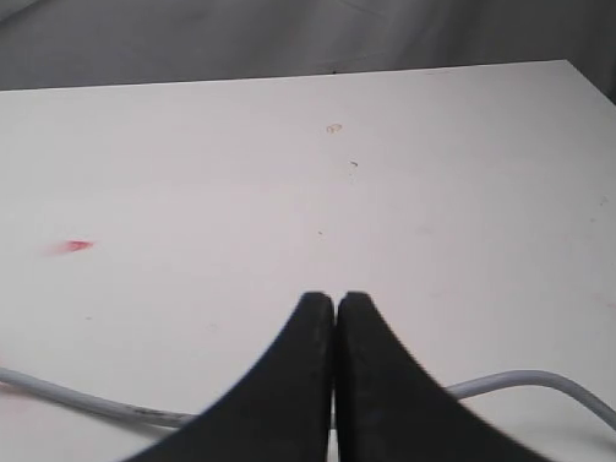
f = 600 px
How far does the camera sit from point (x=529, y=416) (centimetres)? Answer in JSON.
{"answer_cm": 31.1}
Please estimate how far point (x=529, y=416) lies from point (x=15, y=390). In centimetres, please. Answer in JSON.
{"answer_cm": 27.2}
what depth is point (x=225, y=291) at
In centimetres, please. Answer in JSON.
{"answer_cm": 39.4}
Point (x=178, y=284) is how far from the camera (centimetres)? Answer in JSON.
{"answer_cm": 40.0}
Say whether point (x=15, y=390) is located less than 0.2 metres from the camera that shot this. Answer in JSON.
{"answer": false}
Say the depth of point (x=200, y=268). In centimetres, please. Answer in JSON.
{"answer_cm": 41.1}
